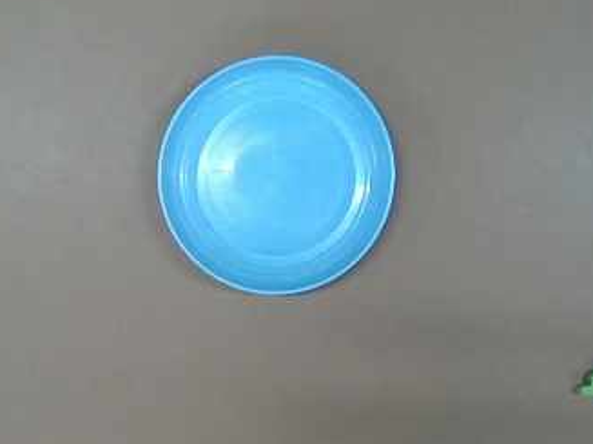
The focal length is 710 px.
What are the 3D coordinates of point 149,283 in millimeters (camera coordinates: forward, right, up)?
(621, -132, -55)

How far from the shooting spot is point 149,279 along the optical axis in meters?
0.621

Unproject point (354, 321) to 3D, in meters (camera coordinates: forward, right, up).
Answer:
(0.633, 0.051, -0.090)

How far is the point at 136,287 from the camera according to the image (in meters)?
0.621

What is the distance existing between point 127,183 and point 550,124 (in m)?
0.370

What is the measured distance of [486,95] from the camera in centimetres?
63.8

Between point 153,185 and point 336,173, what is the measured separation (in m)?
0.161

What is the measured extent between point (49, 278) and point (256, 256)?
0.618 feet

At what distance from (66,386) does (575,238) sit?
18.68 inches

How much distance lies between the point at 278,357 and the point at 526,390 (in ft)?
0.739

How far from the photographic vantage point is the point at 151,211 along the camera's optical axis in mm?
621

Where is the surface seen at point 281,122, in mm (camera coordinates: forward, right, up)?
(620, -14, 85)

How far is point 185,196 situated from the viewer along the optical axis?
2.002 feet

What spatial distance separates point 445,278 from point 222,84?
25.7 cm

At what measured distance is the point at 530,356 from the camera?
64.3cm

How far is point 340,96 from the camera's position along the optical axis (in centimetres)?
61.4

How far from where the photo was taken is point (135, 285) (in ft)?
2.036

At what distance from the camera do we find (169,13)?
0.620 meters
